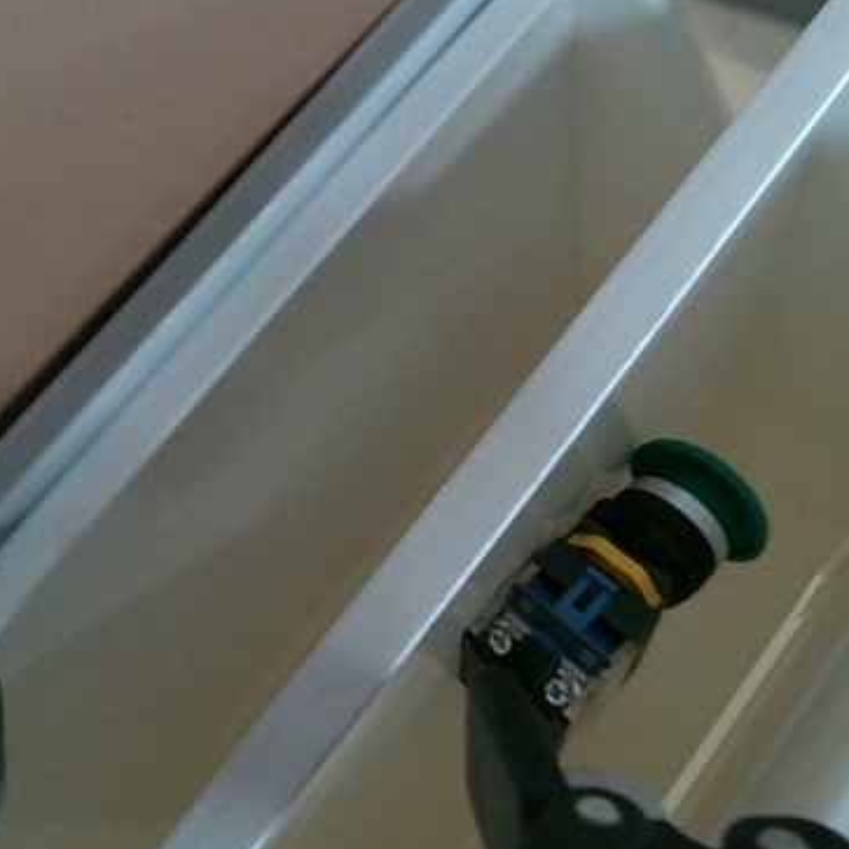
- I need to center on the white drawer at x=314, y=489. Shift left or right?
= right
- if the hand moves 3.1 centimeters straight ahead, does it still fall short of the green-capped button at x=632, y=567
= Yes.
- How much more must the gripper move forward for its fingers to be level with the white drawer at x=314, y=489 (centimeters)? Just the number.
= 8.5
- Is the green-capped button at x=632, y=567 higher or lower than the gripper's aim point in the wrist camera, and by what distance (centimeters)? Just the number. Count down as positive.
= -0.6
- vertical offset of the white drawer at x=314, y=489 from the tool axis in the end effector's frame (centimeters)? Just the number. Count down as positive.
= -2.0
